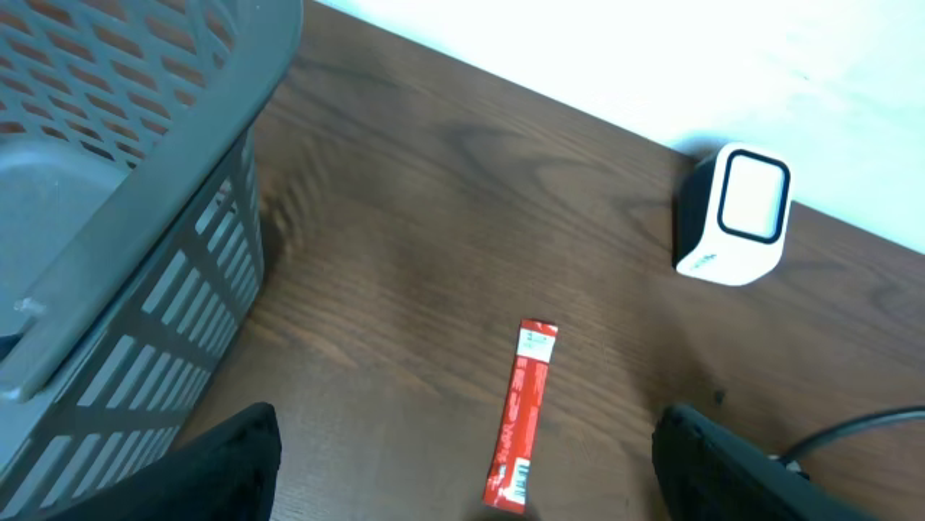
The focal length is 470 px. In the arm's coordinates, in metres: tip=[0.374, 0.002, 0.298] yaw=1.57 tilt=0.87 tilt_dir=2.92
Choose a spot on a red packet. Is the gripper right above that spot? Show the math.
Red packet: at (506, 486)
Where the gripper would land: (367, 443)
Gap right in the image ≈ 0.113 m
Gap up in the image ≈ -0.032 m
Image right, in the arm's axes = (cos(yaw), sin(yaw)) = (cos(1.57), sin(1.57)) = (0.001, 1.000)
Image up, in the arm's axes = (-sin(yaw), cos(yaw)) = (-1.000, 0.001)
Move = gap right × image right + gap up × image up = 0.113 × (0.001, 1.000) + (-0.032) × (-1.000, 0.001) = (0.032, 0.113) m
Target = tip + move = (0.374, 0.002) + (0.032, 0.113) = (0.406, 0.115) m
Distance to move = √(0.032² + 0.113²) = 0.117 m
Lined up (within 0.02 m)? 0.117 ≥ 0.02, so no
